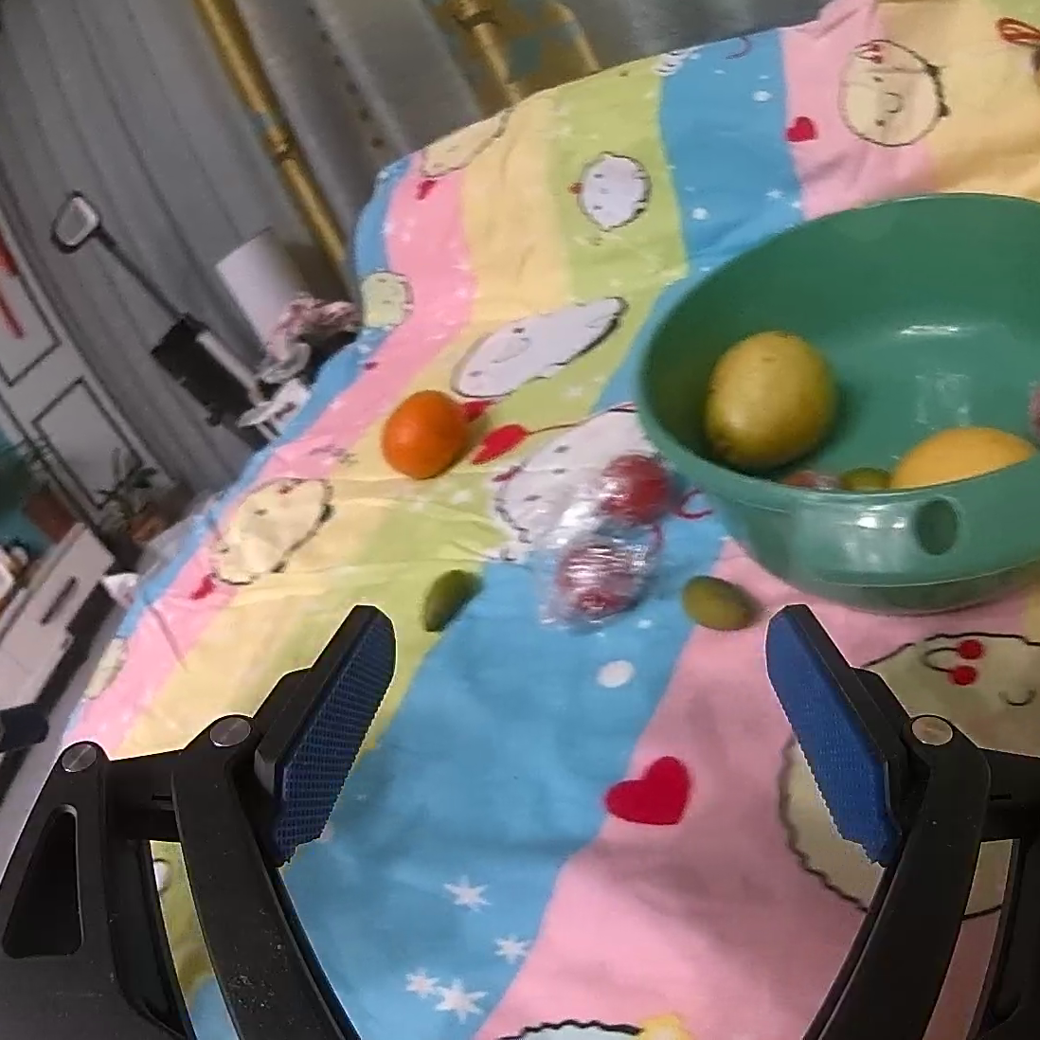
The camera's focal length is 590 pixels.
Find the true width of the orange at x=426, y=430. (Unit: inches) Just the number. 2.5
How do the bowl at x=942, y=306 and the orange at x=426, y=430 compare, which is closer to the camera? bowl
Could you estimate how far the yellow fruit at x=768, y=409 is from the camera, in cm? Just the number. 23.3
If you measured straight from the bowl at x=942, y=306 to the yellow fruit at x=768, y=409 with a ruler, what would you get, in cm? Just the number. 12.2
